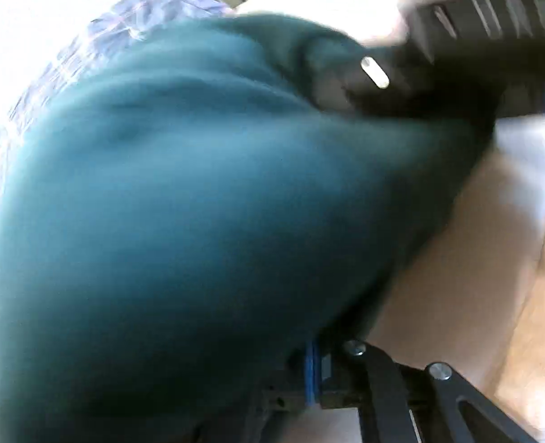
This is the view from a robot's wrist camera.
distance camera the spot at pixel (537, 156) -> It's about 0.099 m away.
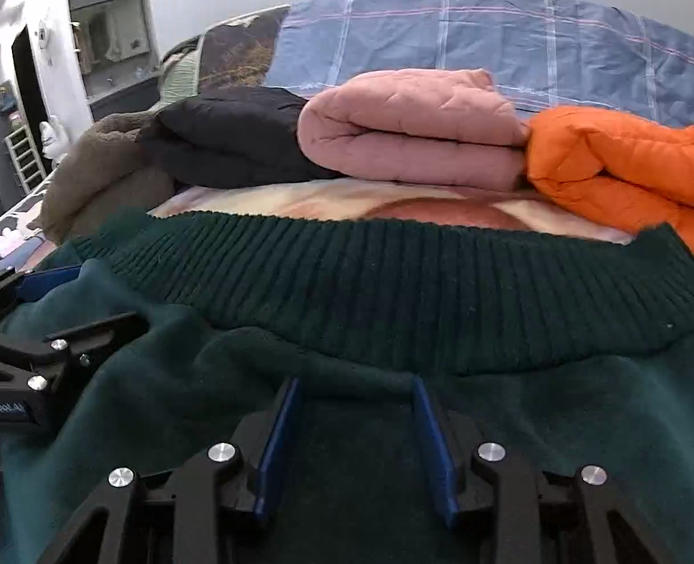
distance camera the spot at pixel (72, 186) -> It's about 0.371 m away.
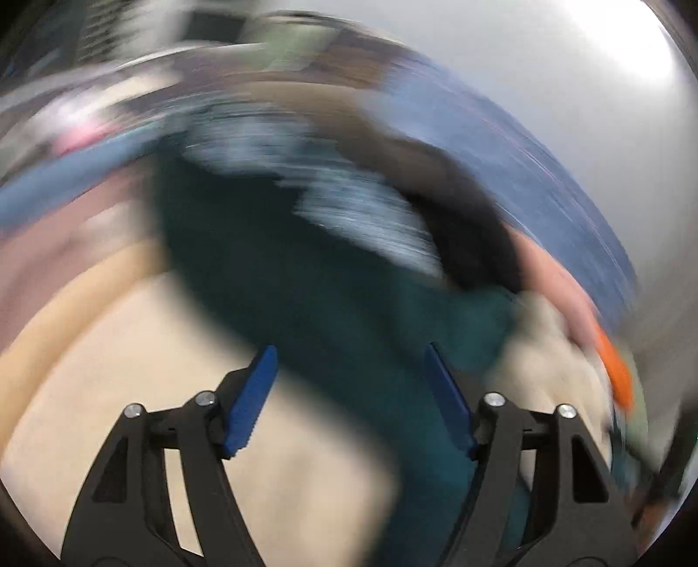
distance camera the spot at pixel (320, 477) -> It's about 0.115 m away.
